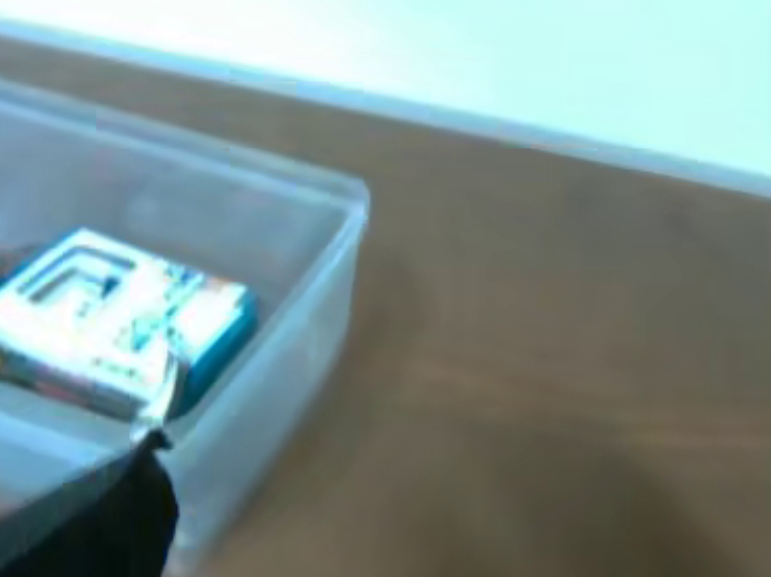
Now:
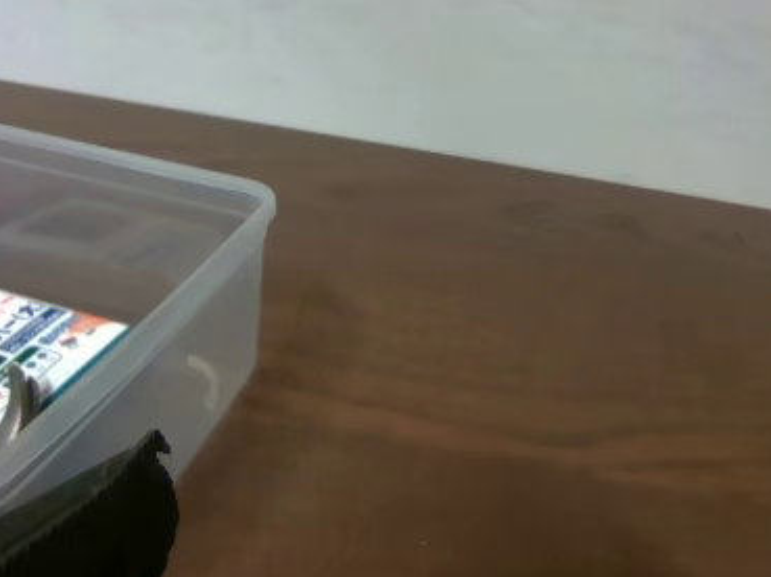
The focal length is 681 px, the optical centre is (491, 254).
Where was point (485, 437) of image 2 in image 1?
[533, 403]
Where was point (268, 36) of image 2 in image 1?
[358, 12]
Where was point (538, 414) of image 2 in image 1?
[579, 386]
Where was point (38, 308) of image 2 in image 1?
[177, 270]
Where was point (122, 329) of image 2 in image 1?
[242, 291]
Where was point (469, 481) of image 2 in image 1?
[517, 440]
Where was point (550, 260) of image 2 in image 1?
[602, 241]
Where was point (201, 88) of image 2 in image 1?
[295, 55]
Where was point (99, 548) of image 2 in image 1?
on the gripper
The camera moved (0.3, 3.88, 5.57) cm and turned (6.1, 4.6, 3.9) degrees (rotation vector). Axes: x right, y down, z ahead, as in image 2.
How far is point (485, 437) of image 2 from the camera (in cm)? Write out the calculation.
In image 1: (533, 403)
Lens distortion: small
With the camera's turn undone = (533, 403) rotated by (-6.1, -4.6, -3.9) degrees = (492, 479)
Shift in y = 479 - 437 = 42 px
Pixels from centre = 479 - 254 = 225 px
Depth = (focal length × move down - pixels from centre × move ahead) / shift = (681 × 3.88 - 225 × 5.57) / 42 = (2642.28 - 1253.25) / 42 = 1389.03 / 42 = 33.1 cm
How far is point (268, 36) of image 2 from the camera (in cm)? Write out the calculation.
In image 1: (358, 12)
Lens distortion: small
With the camera's turn undone = (358, 12) rotated by (-6.1, -4.6, -3.9) degrees = (292, 98)
Shift in y = 98 - 36 = 62 px
Pixels from centre = 98 - 254 = -156 px
Depth = (focal length × move down - pixels from centre × move ahead) / shift = (681 × 3.88 - (-156) × 5.57) / 62 = (2642.28 - (-868.92)) / 62 = 3511.2 / 62 = 56.6 cm
